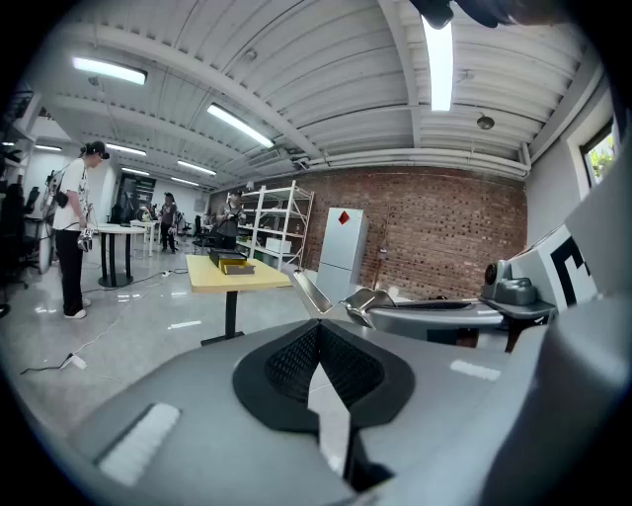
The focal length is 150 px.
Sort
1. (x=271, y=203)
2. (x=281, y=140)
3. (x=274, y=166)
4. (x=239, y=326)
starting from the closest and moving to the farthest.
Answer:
(x=239, y=326) < (x=281, y=140) < (x=274, y=166) < (x=271, y=203)

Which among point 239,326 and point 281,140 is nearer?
point 239,326

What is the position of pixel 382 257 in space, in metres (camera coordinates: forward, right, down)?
(4.579, 2.012, 0.216)

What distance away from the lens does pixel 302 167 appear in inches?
295.30

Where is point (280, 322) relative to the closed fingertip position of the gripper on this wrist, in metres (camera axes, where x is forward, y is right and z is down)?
(3.844, -1.138, 2.019)

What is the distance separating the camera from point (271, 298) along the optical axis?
528.2cm

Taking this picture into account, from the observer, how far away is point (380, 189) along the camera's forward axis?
561.1 cm

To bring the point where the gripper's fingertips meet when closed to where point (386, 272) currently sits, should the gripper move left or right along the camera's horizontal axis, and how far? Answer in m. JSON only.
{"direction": "right", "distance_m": 2.562}

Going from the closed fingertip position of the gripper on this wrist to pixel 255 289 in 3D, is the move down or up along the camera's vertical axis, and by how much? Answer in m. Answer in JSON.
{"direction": "down", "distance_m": 0.429}

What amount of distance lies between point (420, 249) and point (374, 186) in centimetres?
312.1

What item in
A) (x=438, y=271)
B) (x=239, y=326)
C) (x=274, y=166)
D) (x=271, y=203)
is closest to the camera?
(x=239, y=326)

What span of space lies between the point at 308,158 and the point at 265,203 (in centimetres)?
440.3

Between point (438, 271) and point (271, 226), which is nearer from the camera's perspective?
point (438, 271)

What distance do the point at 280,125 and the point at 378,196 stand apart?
4751 millimetres

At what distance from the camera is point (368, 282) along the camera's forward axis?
5811 mm

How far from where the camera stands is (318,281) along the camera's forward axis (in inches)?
211.05

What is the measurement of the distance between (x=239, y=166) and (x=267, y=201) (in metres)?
3.851

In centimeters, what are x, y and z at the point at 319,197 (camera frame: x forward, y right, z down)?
(716.3, -3.9, -268.1)

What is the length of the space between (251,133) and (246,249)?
245.58 inches

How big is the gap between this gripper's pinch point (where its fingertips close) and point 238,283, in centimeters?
181.6

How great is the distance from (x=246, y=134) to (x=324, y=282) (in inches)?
308.54

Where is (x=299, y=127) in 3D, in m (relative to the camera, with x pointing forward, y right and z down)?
(5.162, -0.862, -5.158)

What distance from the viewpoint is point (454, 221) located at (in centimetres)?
412.8

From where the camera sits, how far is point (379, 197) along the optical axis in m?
5.623

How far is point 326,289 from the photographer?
17.029 feet

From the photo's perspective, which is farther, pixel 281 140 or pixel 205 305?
pixel 281 140

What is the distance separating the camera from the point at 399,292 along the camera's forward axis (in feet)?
16.883
